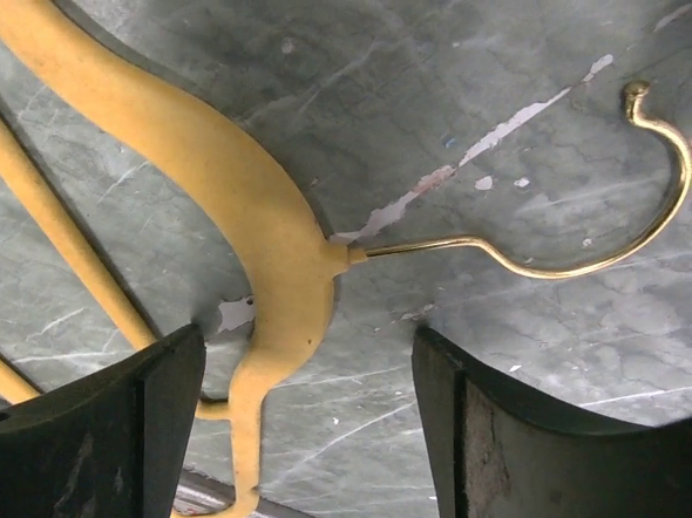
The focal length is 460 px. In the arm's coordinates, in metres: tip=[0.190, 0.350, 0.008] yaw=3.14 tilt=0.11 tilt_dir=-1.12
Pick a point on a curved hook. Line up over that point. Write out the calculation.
Curved hook: pixel (636, 90)
Where the gripper would land: (315, 330)
Gap right in the image ~ 0.065 m
Gap up in the image ~ 0.080 m
Image right, in the arm's axes = (cos(yaw), sin(yaw)) = (cos(3.14), sin(3.14)) = (-1.000, 0.002)
Image up, in the arm's axes = (-sin(yaw), cos(yaw)) = (-0.002, -1.000)
Move = gap right * image right + gap up * image up = 0.065 * (-1.000, 0.002) + 0.080 * (-0.002, -1.000) = (-0.065, -0.080) m
Target = tip + move = (0.190, 0.350) + (-0.065, -0.080) = (0.125, 0.270) m
Distance to move = sqrt((-0.065)**2 + (-0.080)**2) = 0.103 m
Lined up already (within 0.02 m)? 0.103 >= 0.02, so no
